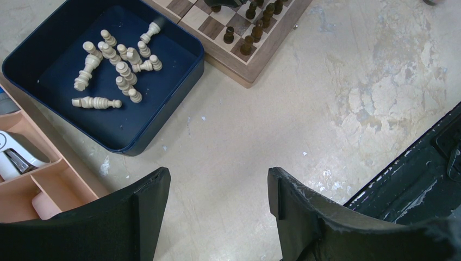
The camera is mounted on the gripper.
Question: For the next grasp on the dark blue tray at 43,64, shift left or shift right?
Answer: left

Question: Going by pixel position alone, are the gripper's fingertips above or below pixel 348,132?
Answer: below

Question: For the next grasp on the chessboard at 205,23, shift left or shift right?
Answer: left

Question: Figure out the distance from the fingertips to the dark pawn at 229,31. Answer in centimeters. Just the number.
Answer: 26.3

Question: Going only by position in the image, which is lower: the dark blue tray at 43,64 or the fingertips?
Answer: the fingertips

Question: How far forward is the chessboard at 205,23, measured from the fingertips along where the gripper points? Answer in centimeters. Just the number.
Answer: 28.0

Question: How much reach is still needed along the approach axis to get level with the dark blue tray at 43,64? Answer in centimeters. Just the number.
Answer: 20.8

